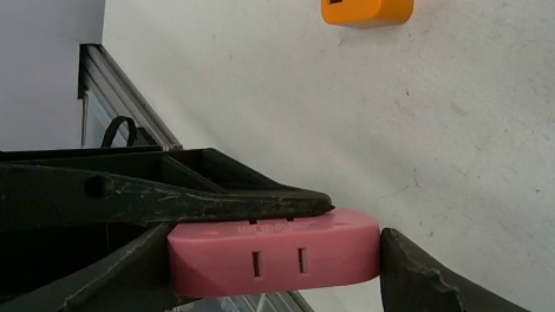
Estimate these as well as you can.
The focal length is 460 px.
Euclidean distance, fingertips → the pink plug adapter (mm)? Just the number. 19
